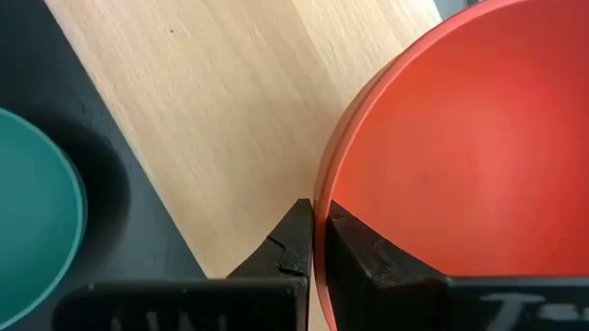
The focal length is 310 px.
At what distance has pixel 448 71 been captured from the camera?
0.114 meters

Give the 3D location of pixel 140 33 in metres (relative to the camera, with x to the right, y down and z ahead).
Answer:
(-0.073, -0.062, 0.146)

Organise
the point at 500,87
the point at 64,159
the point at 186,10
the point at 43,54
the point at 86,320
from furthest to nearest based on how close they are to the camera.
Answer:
1. the point at 43,54
2. the point at 64,159
3. the point at 186,10
4. the point at 500,87
5. the point at 86,320

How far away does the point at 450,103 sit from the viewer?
0.123 m

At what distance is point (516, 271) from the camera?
0.140 metres

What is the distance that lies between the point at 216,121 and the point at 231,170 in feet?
0.084

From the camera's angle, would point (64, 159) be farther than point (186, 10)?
Yes

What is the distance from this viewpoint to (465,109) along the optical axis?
0.413ft

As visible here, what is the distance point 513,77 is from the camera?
0.119 meters

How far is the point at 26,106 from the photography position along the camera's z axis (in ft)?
0.831

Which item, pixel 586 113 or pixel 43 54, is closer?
pixel 586 113

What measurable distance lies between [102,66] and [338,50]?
12.0 centimetres

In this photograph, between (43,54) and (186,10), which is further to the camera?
(43,54)

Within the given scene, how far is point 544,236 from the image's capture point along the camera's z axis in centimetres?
14.0

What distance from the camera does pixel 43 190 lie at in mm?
231

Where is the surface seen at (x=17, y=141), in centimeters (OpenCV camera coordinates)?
(-19.2, -1.7, 21.2)

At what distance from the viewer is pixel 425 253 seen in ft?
0.445

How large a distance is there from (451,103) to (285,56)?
87 mm

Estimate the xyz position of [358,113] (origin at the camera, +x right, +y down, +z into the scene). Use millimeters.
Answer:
(18, -15, 88)

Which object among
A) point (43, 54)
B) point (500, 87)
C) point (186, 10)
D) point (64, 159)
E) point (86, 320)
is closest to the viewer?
point (86, 320)

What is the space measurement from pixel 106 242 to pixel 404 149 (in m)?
0.257

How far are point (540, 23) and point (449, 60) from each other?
1.15 inches

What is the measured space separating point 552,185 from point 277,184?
0.414 ft
